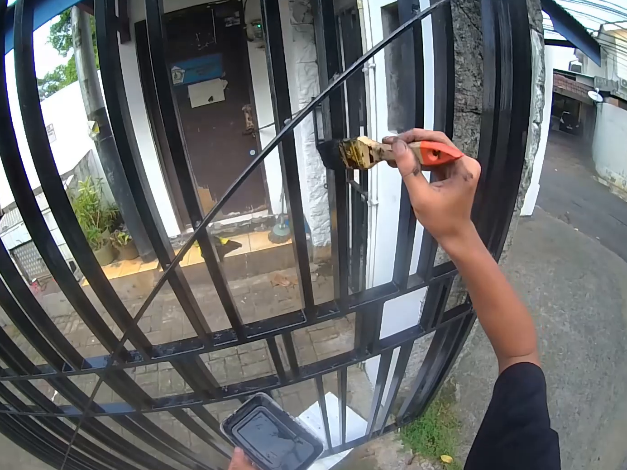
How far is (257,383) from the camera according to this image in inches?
24.59

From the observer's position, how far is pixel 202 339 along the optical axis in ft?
1.46

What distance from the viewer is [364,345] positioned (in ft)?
2.05

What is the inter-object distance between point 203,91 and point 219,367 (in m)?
2.35

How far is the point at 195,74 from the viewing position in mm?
2054

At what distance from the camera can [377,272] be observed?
123.3 centimetres

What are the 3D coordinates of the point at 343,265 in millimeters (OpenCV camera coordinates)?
(49, 50, 460)

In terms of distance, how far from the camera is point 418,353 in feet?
3.39

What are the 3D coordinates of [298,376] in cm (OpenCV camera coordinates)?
(-3.5, 33.2, 59.6)

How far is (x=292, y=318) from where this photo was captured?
516 mm

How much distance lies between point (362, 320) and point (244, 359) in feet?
4.92

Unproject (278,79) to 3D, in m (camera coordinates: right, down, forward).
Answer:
(-0.271, -1.252, 1.974)

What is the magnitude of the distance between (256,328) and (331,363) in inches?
9.63

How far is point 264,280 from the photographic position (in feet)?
8.61

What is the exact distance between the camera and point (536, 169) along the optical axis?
3.23 meters

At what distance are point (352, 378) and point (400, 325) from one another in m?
1.08
